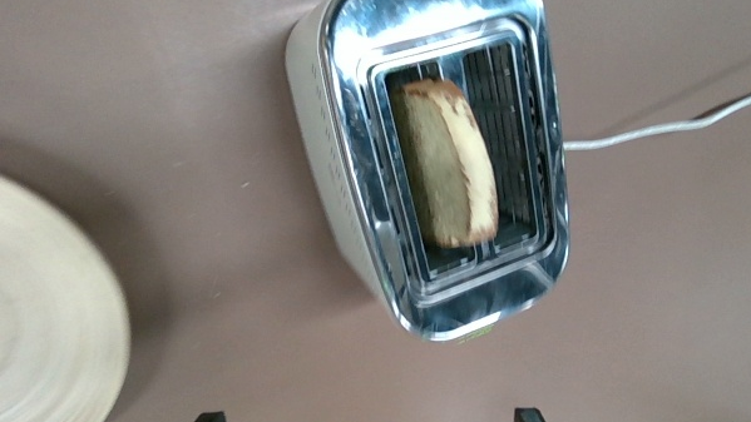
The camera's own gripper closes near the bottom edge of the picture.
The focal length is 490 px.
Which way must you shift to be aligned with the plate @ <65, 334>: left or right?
Left.
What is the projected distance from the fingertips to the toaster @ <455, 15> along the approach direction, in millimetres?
Around 139mm to go.
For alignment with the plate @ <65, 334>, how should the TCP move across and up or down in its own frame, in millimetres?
The sideways and vertical offset from the gripper's axis to the plate @ <65, 334> is 273mm to the left and 46mm down.
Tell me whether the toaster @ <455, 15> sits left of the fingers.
No.
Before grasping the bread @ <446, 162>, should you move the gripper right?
Yes.
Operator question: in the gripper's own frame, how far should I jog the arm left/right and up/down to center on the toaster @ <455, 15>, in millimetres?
Go 42mm to the right and 177mm up.
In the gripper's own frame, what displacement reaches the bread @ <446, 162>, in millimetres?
Move the gripper 37mm to the right, 92mm up and 129mm forward.
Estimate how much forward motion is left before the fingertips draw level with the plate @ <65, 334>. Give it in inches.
About 9.5in, forward only.
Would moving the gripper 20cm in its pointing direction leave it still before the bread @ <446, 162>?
No.
